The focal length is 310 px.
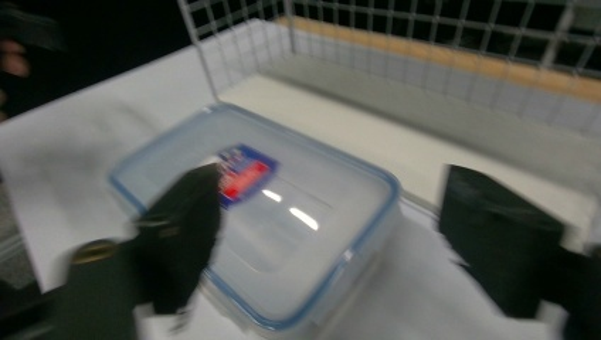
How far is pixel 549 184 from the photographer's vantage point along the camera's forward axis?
24.3 cm

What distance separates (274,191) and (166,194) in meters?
0.12

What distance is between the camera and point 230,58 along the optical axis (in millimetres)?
518

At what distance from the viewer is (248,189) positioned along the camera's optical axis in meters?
0.20

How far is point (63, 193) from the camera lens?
0.32m

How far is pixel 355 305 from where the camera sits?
0.21 metres

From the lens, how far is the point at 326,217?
180mm

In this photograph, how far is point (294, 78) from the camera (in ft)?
1.38

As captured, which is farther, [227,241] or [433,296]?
[433,296]

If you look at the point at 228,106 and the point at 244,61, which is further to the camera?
the point at 244,61

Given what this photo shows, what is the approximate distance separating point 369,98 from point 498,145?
0.473ft

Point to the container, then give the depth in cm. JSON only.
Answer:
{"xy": [284, 213], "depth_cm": 18.6}

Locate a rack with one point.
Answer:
[425, 29]

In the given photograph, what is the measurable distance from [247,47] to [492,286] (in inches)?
21.69

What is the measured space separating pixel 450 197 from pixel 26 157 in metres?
0.47

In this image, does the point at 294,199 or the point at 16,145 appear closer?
the point at 294,199

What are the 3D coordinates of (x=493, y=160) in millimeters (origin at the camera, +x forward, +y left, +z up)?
(269, -171, 8)

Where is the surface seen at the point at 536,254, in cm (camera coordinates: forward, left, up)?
(6.0, -4.7, -1.7)

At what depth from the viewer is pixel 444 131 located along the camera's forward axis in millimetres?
305
